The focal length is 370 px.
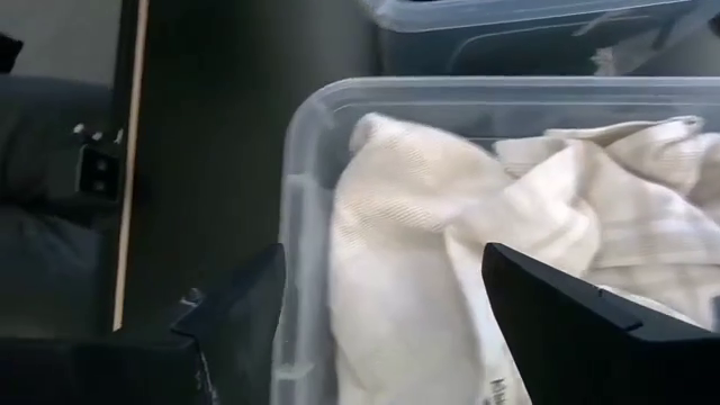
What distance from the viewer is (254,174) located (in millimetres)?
357

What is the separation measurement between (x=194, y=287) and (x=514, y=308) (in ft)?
1.036

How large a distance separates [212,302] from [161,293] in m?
0.315

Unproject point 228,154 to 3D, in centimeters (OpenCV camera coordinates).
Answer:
(-13.0, -4.7, 36.4)

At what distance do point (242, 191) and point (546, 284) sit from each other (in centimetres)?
31.8

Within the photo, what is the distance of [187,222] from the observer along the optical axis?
13.81 inches

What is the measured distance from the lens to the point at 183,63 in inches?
15.41

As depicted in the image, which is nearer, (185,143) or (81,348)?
(81,348)

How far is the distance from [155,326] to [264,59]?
1.224 feet

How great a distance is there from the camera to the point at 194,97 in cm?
38.1

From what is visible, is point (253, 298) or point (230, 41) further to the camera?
point (230, 41)

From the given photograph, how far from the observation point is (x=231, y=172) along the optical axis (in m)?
0.359

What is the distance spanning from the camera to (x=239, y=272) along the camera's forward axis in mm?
84

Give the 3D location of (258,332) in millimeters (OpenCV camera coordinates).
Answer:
(-23, 30, 84)

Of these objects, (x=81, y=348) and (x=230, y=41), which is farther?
(x=230, y=41)

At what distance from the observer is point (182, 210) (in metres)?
0.354

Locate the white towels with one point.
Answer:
[451, 225]

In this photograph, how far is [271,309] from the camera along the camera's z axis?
9.2 cm
